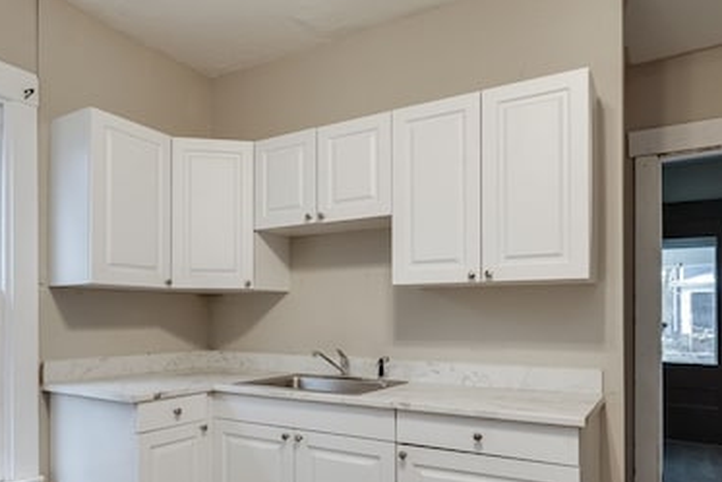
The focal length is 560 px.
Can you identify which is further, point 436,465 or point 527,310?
point 527,310

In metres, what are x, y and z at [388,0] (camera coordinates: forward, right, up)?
(2.88, 0.11, 1.13)

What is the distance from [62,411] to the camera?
2.37 metres

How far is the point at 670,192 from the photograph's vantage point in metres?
5.78

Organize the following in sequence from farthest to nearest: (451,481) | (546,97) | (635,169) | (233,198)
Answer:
(635,169), (233,198), (546,97), (451,481)

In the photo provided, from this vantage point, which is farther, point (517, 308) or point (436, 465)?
point (517, 308)

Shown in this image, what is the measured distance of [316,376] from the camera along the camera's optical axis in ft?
9.70

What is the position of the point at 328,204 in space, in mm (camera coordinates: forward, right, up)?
(2742, -170, 165)

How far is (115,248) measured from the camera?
8.21 ft

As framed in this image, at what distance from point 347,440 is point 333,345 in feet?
2.87

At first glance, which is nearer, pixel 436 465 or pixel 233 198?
pixel 436 465

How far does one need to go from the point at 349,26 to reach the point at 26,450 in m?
2.60

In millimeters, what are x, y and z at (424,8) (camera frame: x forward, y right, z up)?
(2957, 291, 1115)

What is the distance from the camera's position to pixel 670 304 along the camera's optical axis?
5801 mm

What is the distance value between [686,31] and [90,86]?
307cm

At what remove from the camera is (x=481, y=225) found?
2.37 m

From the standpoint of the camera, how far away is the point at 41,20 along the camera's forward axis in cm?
261

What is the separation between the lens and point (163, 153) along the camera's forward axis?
2.82 metres

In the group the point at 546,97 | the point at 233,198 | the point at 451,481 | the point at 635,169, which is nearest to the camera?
the point at 451,481

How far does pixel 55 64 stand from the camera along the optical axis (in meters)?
2.65

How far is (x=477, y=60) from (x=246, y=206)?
132 cm

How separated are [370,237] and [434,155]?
659 millimetres

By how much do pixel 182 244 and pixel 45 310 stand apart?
726 millimetres
